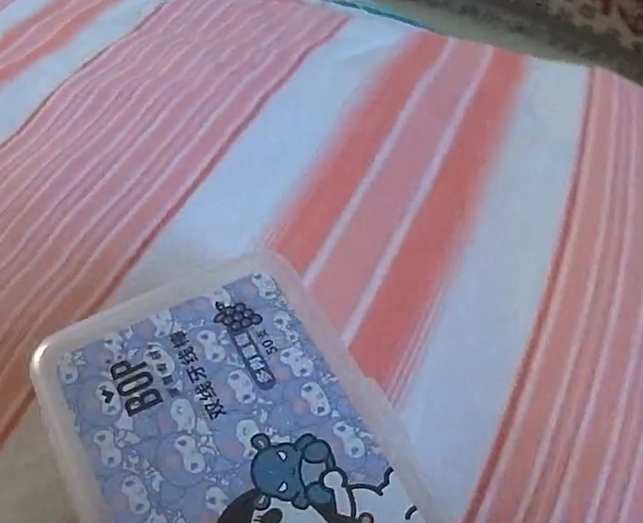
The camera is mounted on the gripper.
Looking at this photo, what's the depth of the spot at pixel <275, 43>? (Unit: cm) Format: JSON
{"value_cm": 20}

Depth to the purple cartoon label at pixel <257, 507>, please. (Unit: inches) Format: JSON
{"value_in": 4}

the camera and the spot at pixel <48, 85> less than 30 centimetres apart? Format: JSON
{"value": true}

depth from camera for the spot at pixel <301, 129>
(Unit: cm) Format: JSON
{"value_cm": 17}

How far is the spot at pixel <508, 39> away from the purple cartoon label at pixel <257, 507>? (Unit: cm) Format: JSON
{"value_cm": 85}

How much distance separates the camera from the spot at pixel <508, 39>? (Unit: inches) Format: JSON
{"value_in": 31}

